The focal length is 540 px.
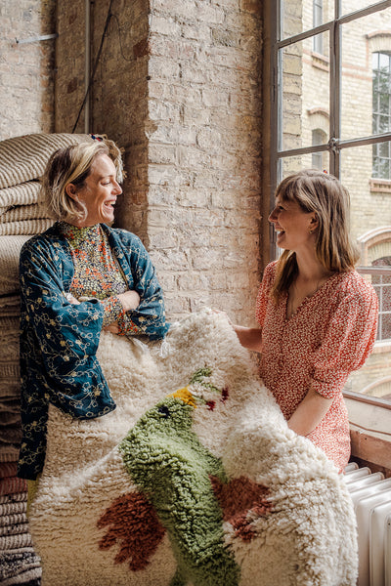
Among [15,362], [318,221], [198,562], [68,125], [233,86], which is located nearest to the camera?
[198,562]

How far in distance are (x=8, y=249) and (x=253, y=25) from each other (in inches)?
63.9

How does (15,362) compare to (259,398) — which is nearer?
(259,398)

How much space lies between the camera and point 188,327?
6.39 ft

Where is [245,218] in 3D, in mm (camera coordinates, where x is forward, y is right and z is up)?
(2666, 251, 373)

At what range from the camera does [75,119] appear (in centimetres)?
309

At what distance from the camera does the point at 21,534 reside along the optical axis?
2137 mm

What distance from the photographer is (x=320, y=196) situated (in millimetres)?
1646

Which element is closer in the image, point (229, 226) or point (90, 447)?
point (90, 447)

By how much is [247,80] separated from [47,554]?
2204 mm

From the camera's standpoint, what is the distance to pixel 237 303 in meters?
2.65

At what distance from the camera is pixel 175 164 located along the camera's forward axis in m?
2.42

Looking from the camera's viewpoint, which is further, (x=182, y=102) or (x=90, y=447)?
(x=182, y=102)

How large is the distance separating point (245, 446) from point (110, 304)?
685 mm

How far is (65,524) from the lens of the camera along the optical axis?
1.57 meters

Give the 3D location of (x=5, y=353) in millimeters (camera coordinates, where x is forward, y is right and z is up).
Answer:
(2107, -749, -237)

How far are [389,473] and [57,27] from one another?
11.1 ft

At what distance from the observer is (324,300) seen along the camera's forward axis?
1.63 metres

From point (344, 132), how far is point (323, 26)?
492 mm

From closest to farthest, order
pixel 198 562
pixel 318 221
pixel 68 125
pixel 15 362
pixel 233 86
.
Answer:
pixel 198 562
pixel 318 221
pixel 15 362
pixel 233 86
pixel 68 125

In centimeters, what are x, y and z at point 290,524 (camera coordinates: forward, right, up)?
(129, 23, -56)

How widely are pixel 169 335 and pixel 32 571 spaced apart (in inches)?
41.6

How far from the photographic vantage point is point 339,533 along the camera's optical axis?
1.30m
